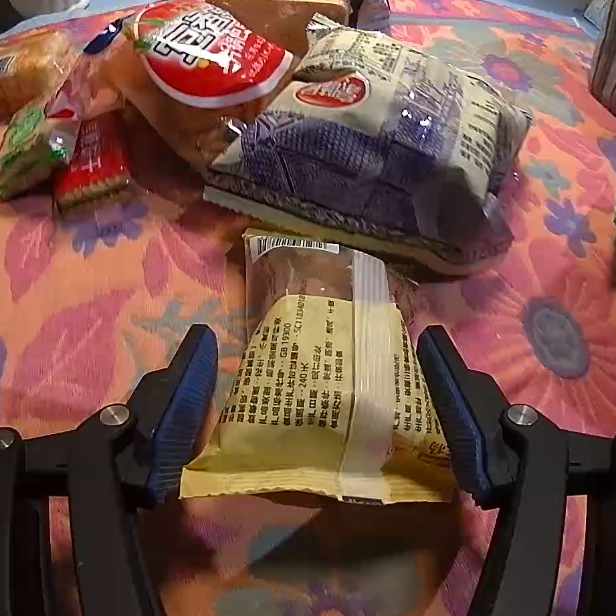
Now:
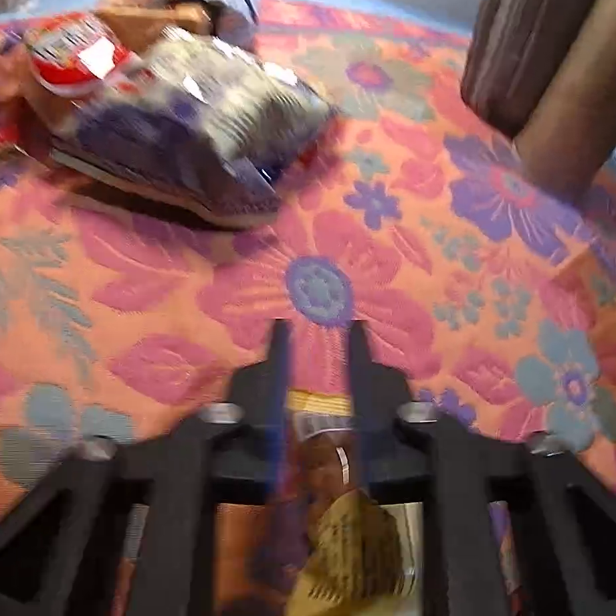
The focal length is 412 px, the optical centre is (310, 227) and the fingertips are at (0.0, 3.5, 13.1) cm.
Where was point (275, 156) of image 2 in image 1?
[494, 181]
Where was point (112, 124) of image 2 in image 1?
[309, 150]
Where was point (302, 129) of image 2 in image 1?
[515, 147]
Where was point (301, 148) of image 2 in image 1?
[508, 168]
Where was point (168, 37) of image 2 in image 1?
[328, 30]
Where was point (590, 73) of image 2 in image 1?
out of view
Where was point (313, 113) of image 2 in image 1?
[520, 127]
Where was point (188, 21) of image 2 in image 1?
[333, 9]
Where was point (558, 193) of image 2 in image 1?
out of view
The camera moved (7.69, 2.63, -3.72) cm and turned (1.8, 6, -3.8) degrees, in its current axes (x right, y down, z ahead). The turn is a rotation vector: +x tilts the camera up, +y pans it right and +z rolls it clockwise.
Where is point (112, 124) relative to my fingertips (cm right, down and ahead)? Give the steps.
In image 1: (309, 150)
Lens distortion: too large to triangulate
Estimated depth ≈ 16.4 cm
Right of the camera ≈ -8.8 cm
Down from the camera ≈ -4.6 cm
From the fingertips = (right, down, depth) − fingertips = (-8.8, -4.6, 16.4) − (0.0, 3.5, 13.1) = (-8.8, -8.1, 3.3) cm
Between the fingers? no
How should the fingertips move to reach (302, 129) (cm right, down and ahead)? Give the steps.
In image 1: (515, 147)
Lens distortion: too large to triangulate
Estimated depth ≈ 20.3 cm
Right of the camera = (x − centre x) × depth / focal length = (302 − 310) × 20.3 / 412 = -0.4 cm
Down from the camera = (y − centre y) × depth / focal length = (129 − 227) × 20.3 / 412 = -4.8 cm
From the fingertips = (right, down, depth) − fingertips = (-0.4, -4.8, 20.3) − (0.0, 3.5, 13.1) = (-0.4, -8.3, 7.2) cm
Between the fingers? no
